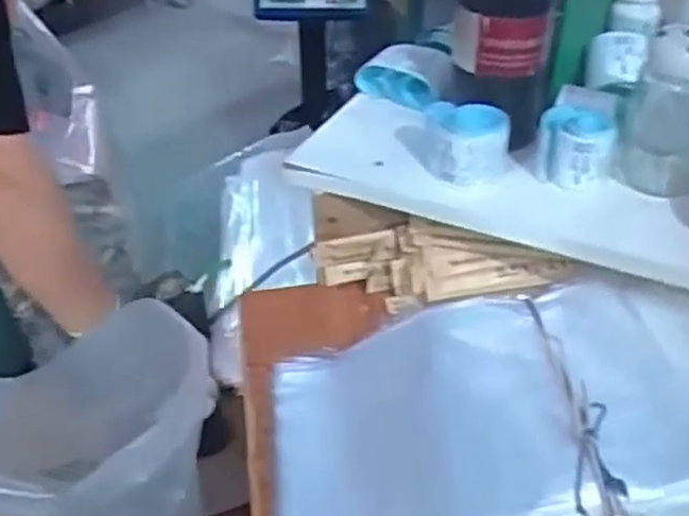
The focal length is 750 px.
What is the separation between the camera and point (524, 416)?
0.54m

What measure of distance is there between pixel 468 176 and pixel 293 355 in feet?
0.69

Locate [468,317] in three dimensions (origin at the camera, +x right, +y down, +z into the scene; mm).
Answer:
(100, 48, 595)

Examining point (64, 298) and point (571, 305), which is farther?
point (64, 298)

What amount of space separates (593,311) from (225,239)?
73.2 cm

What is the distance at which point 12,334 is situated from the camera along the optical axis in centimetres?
98.8

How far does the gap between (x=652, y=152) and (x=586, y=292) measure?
13.7cm

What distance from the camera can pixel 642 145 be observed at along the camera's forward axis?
0.62 meters

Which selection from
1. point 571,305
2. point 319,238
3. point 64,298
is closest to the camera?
point 571,305

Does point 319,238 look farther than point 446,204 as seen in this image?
Yes

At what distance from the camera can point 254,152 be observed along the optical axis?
1.23m

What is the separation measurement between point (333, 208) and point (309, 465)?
221 mm

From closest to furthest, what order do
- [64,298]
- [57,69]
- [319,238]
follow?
[319,238] → [64,298] → [57,69]

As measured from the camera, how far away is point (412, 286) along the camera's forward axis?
0.67 metres

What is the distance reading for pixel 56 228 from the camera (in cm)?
75.9

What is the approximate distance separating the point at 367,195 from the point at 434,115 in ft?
0.30

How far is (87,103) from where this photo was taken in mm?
1025

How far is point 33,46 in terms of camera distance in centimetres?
91.3

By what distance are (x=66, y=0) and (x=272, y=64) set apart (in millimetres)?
597

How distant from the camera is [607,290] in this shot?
595 mm

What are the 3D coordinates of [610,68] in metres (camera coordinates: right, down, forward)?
(0.247, -0.176, 0.674)

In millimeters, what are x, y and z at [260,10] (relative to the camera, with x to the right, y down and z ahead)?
(-158, -473, 1439)
